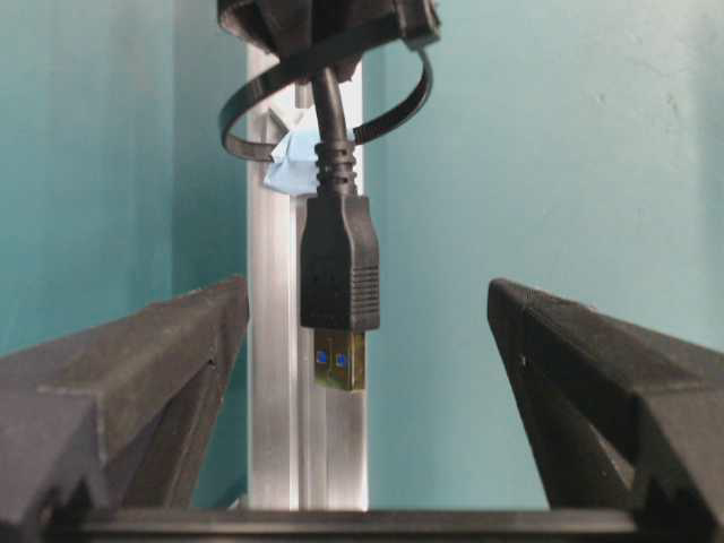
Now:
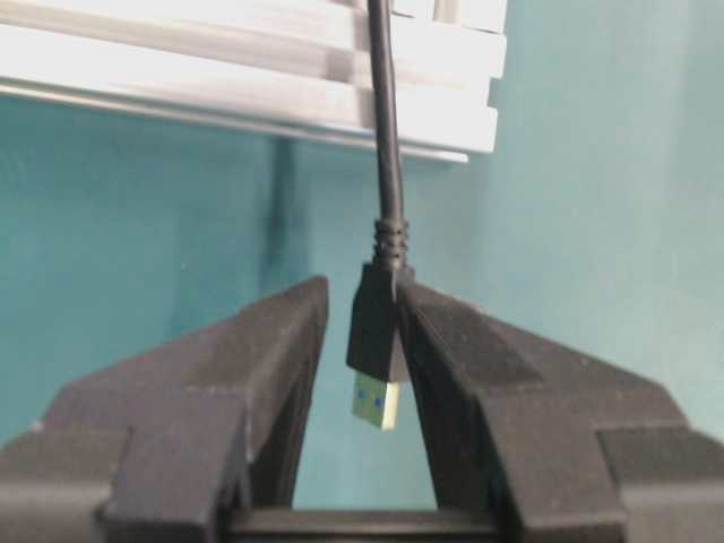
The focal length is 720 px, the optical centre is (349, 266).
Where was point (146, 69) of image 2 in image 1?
out of view
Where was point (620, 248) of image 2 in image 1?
out of view
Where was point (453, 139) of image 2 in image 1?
out of view
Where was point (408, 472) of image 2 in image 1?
out of view
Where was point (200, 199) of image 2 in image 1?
out of view
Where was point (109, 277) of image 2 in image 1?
out of view
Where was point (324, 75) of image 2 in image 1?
out of view
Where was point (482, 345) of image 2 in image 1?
on the gripper
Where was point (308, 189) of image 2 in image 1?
out of view
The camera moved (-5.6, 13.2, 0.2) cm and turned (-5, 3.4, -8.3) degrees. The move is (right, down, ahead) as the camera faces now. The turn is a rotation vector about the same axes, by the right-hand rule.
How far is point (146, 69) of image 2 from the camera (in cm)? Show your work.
Same point in image 1: out of view, so can't triangulate
Depth ≈ 16.5 cm
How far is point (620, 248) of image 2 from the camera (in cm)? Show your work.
Same point in image 1: out of view, so can't triangulate
Depth ≈ 21.7 cm
